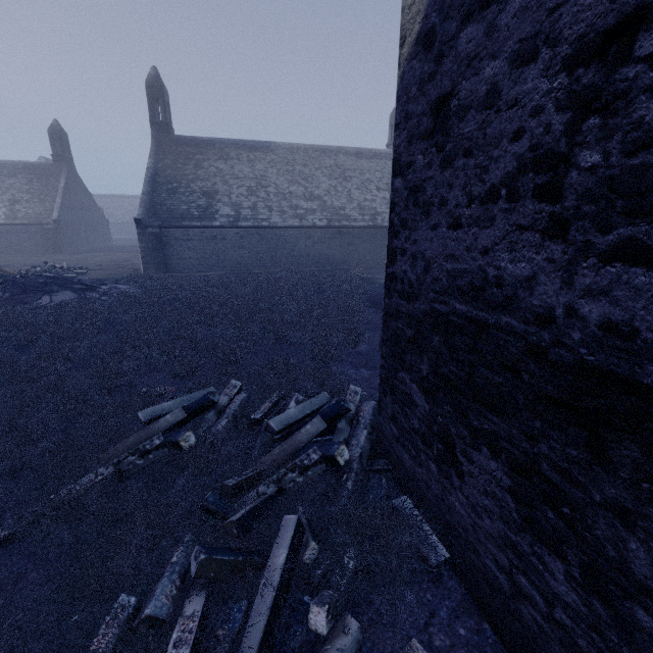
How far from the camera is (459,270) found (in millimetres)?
2551

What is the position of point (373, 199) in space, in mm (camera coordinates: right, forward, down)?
(3551, 24438, -9508)

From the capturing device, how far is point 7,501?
11.9 ft

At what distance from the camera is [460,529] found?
286 centimetres

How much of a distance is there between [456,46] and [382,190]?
24.6 m

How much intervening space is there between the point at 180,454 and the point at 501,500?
3.66m

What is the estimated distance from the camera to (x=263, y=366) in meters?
6.41

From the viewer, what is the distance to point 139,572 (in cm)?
288

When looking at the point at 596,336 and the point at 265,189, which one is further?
the point at 265,189

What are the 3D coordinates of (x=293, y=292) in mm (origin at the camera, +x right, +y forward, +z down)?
(-1374, 13531, -1417)

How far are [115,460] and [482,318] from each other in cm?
413

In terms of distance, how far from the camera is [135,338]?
8352 mm

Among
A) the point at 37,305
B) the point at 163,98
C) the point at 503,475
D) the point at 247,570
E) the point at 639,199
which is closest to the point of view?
the point at 639,199

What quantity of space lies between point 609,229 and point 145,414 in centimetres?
525

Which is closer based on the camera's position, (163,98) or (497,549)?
(497,549)

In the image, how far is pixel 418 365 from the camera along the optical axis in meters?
3.26

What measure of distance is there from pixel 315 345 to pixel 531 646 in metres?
6.00

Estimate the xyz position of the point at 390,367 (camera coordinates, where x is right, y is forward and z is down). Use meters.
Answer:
(0.76, 3.91, 0.49)

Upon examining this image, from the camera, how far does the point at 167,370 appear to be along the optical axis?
6.62 meters

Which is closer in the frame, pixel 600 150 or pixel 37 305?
pixel 600 150

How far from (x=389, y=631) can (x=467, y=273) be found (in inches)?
113

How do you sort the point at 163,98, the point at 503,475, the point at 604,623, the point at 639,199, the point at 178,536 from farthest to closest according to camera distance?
the point at 163,98
the point at 178,536
the point at 503,475
the point at 604,623
the point at 639,199

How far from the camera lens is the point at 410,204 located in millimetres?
3182
